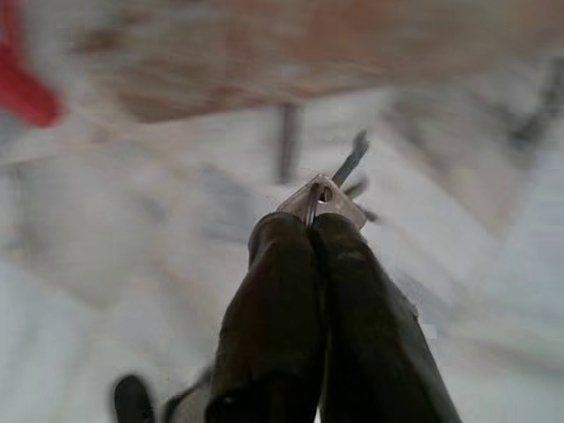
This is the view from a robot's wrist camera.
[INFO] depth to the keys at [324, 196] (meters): 0.11
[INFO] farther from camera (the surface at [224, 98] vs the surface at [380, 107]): surface at [380, 107]
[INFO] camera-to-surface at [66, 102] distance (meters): 0.78
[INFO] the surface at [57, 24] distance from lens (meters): 0.84
